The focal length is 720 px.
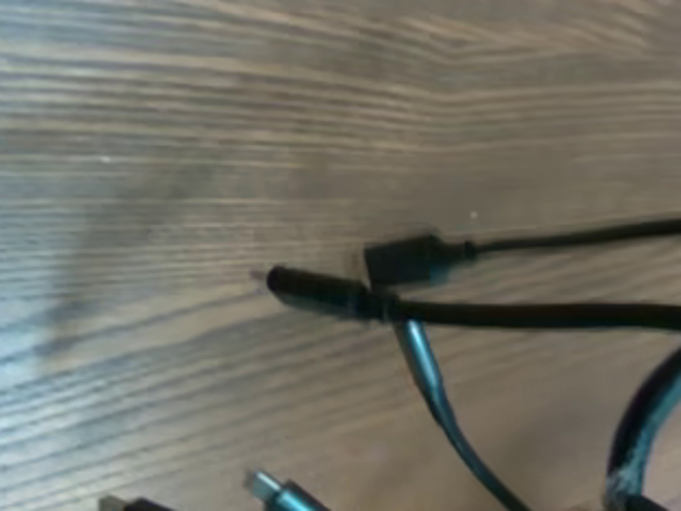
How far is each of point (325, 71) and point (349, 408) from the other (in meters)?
0.146

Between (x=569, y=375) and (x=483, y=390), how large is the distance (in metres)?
0.063

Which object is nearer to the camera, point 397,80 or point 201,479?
point 397,80

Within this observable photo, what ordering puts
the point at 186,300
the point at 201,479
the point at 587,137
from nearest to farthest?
the point at 186,300, the point at 201,479, the point at 587,137

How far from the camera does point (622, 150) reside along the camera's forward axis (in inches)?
13.35

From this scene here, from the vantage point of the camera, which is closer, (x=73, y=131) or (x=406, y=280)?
(x=73, y=131)

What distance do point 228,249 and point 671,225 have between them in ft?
0.830

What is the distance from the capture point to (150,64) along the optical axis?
206mm

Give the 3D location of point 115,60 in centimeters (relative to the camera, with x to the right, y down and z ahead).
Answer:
(-6.4, -5.5, 20.0)

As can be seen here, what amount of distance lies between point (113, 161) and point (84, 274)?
0.037 m

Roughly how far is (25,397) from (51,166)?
3.08 inches

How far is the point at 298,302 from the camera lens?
0.891 ft

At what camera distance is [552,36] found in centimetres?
28.7

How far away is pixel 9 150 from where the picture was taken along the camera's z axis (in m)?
0.194

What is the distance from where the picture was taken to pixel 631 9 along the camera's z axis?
305 mm

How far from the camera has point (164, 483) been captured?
27.1 cm

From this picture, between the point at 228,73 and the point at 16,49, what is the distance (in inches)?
2.44

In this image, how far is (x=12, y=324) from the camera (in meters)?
0.213

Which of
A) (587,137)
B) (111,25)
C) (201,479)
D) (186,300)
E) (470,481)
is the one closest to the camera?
(111,25)

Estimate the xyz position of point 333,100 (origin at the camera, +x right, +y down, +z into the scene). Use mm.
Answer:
(-3, -53, 244)

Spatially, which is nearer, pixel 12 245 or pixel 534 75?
pixel 12 245

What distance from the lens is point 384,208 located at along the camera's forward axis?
10.86 inches

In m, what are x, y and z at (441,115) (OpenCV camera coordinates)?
(0.037, -0.052, 0.273)
